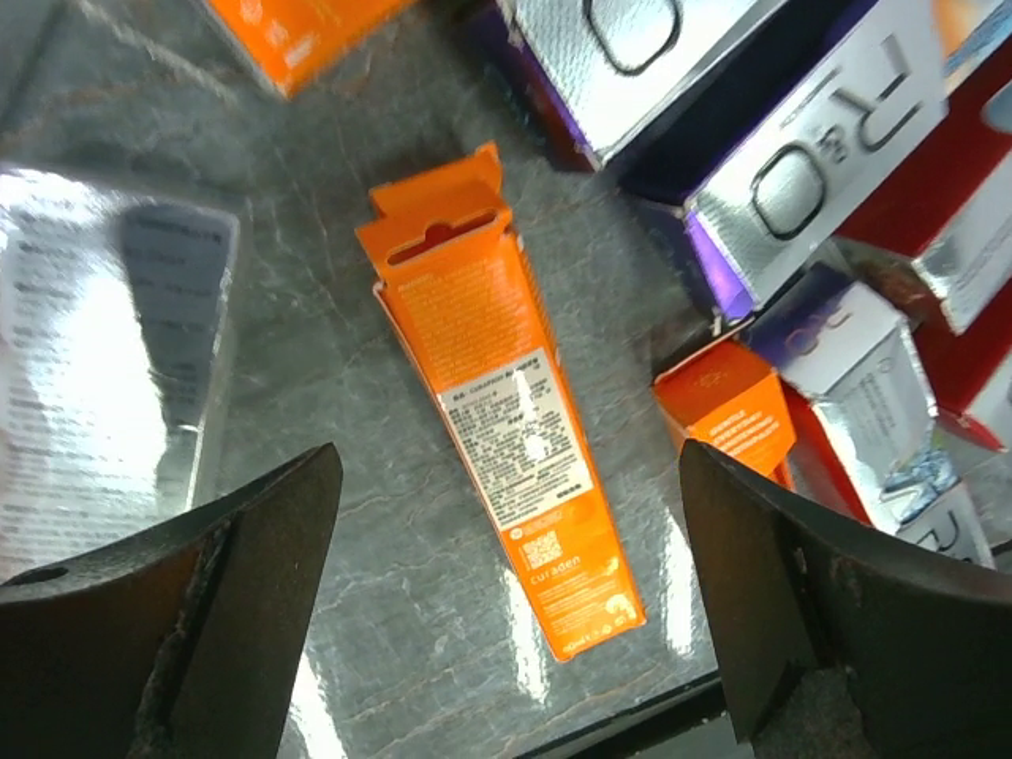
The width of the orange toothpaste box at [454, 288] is 0.038 meters.
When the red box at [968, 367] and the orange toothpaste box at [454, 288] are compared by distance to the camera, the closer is the orange toothpaste box.
